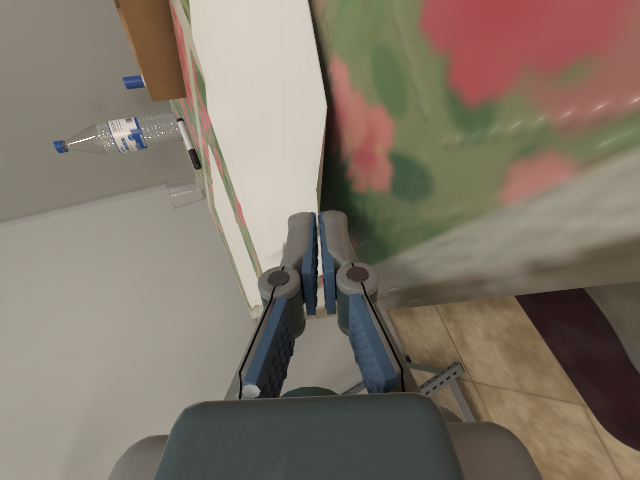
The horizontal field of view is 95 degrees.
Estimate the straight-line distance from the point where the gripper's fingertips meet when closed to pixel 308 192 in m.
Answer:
0.050

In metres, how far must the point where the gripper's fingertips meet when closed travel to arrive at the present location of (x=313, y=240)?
0.013

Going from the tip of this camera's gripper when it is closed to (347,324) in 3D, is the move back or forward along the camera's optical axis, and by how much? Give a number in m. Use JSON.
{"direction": "back", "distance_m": 0.029}

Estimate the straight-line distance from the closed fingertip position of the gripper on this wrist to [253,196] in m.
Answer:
0.215

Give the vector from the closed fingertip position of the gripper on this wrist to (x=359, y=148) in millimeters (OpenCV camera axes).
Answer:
(18, -44, -9)

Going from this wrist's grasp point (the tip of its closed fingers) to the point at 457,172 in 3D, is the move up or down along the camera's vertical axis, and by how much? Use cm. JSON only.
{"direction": "up", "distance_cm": 2.4}

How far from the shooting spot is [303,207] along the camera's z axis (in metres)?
0.189

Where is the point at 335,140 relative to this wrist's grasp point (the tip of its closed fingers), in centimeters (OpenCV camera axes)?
(0.8, -5.3, 0.6)

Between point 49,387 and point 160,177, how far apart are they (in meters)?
0.955

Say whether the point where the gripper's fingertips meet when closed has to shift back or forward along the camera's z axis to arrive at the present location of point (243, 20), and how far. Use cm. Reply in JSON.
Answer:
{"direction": "forward", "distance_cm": 5.4}

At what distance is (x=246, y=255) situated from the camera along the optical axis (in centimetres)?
53.4

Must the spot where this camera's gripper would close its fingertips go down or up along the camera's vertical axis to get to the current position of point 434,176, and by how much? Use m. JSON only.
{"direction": "up", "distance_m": 0.025}

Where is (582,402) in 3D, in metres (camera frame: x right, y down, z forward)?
(0.733, 0.453, 0.815)

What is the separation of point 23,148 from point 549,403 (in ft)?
6.066

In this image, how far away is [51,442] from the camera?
108.7cm

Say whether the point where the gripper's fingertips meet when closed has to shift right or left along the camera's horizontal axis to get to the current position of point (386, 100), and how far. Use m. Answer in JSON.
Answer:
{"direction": "right", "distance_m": 0.024}

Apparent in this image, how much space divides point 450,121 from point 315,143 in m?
0.079

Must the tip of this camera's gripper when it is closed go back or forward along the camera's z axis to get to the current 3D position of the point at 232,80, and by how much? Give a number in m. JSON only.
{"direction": "forward", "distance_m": 0.120}

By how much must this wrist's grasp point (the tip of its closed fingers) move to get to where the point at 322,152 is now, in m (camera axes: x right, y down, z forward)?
(0.002, -0.045, 0.000)

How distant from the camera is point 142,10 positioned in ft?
1.288
